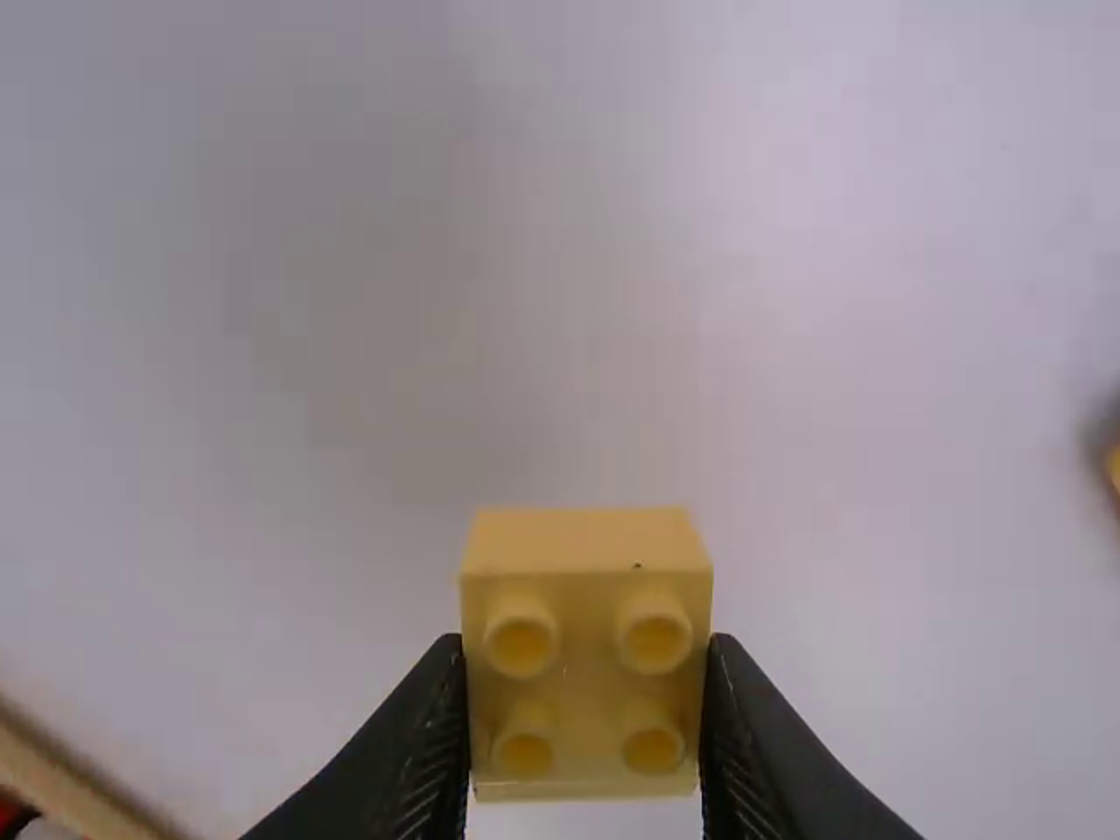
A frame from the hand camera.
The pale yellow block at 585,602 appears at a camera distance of 8.4 cm.
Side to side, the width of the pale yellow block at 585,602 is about 3.0 cm.
